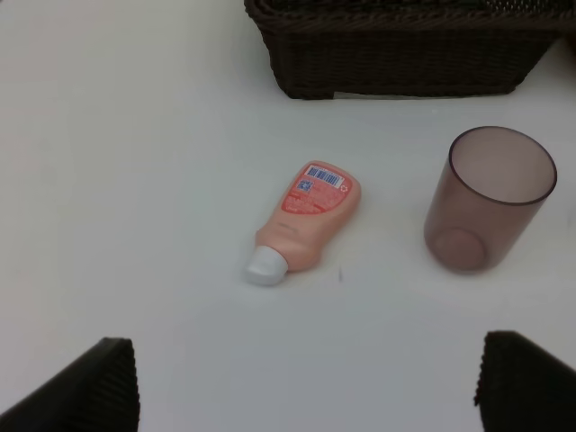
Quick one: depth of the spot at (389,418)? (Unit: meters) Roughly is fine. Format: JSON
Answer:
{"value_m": 0.36}
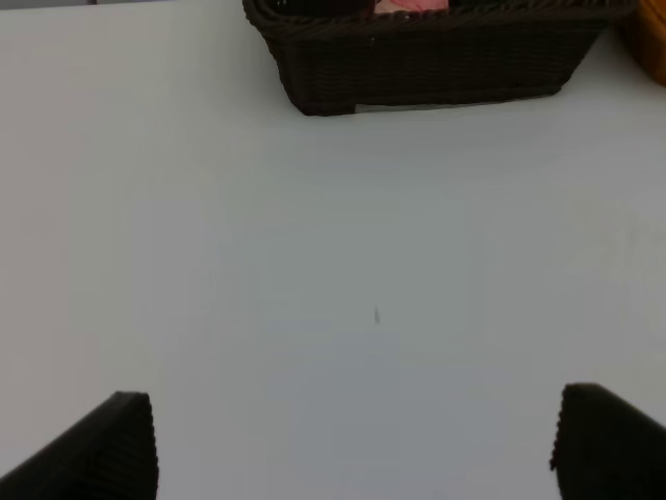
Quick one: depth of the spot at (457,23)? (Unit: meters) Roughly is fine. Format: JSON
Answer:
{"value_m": 0.44}
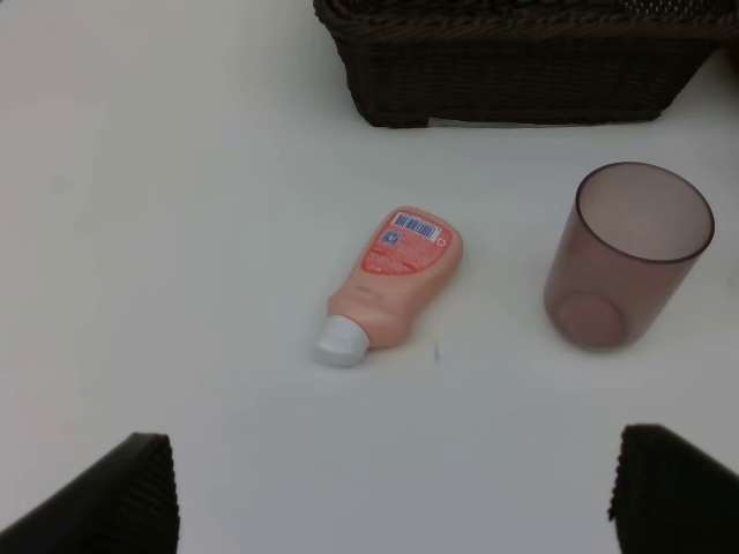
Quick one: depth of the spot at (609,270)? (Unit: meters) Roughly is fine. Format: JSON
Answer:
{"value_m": 0.36}
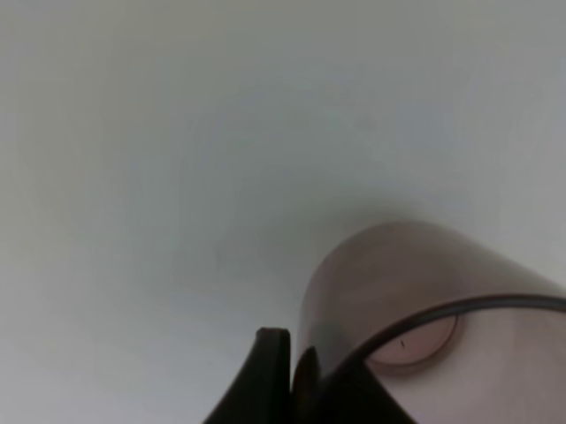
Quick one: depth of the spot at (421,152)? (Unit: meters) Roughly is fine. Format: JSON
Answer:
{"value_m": 0.17}
